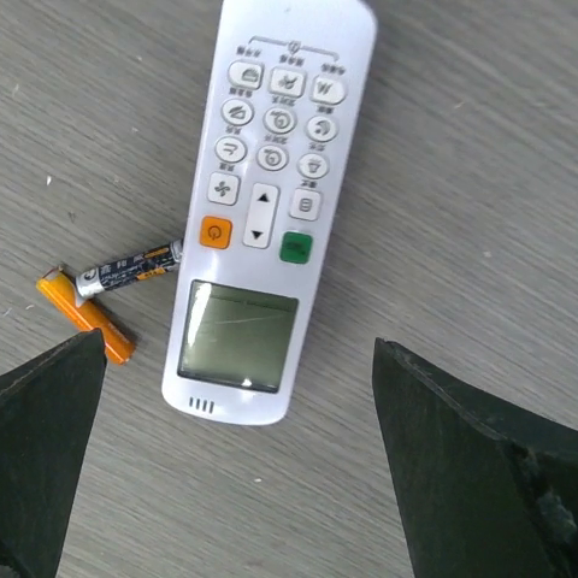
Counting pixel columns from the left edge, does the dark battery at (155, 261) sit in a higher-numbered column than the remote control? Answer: no
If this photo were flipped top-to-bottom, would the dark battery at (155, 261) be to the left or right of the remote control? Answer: left
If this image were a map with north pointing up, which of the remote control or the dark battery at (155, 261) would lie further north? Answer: the remote control
